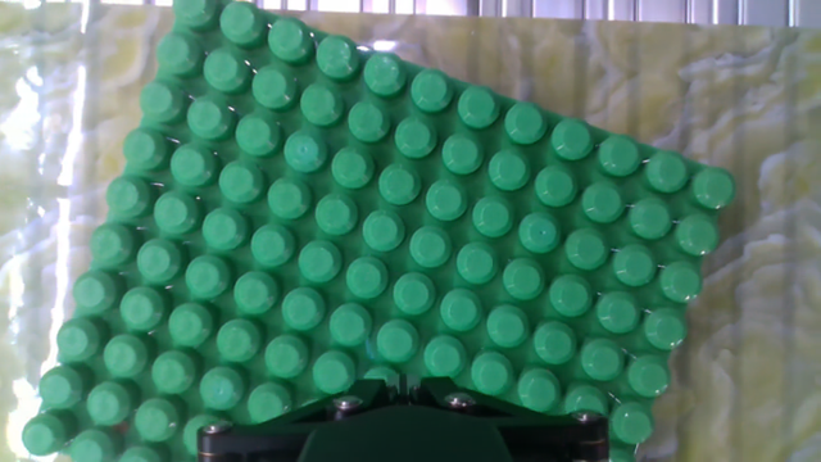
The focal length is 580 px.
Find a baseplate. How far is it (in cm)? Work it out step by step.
Position in the image: (384, 231)
Edge pixels: (108, 216), (651, 405)
Size in the image = √((651 - 108)² + (405 - 216)²) = 575 px
Actual size ≈ 37.0 cm
Distance = focal length · actual size / size in the image = 580 · 37.0 / 575 = 37.3 cm
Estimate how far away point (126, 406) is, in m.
0.36
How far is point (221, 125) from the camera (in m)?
0.36
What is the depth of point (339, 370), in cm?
36.4
